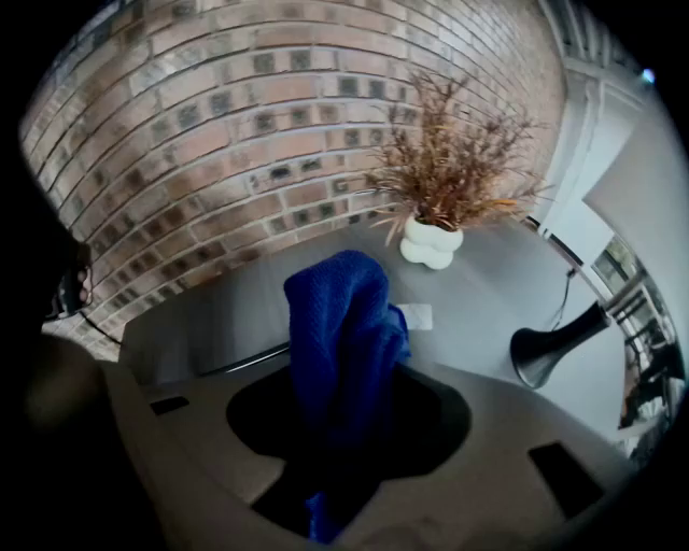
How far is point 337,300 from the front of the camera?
88 millimetres

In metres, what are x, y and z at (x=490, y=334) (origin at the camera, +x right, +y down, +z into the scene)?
(0.216, 0.091, 0.186)

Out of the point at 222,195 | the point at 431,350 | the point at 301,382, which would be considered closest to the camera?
the point at 301,382

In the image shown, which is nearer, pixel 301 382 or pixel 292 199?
pixel 301 382

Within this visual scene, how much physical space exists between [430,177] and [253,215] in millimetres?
386

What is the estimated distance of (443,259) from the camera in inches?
9.73

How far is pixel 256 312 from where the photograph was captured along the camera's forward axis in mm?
235

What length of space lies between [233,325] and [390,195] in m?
0.551

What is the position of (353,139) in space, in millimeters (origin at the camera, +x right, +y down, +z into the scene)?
(20, -331, 333)

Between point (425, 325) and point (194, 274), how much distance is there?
584 millimetres

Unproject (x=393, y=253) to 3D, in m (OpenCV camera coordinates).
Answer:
(0.093, -0.039, 0.306)

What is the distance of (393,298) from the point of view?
0.241 metres

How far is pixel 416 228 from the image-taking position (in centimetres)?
23.2

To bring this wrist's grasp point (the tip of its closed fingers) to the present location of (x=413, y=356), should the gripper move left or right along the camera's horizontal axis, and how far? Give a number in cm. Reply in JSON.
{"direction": "right", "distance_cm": 9.3}

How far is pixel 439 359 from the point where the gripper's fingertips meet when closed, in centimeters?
15.6

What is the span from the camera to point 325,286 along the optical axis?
0.087m

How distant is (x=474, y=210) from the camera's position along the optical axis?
0.544 feet

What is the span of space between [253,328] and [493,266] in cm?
46.0

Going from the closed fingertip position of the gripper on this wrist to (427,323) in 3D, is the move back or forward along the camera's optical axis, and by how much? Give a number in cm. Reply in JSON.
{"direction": "forward", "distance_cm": 10.3}

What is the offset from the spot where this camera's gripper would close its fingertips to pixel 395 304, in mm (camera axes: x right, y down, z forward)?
(82, -7, 128)

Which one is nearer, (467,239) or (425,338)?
(425,338)

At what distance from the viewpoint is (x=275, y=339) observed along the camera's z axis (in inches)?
8.15

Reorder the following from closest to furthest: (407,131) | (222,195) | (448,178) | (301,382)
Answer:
(301,382) → (448,178) → (222,195) → (407,131)

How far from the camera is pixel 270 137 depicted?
0.260m

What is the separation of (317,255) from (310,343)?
0.250 metres

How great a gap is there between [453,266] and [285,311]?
1.011 feet

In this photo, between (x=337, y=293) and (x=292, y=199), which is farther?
(x=292, y=199)
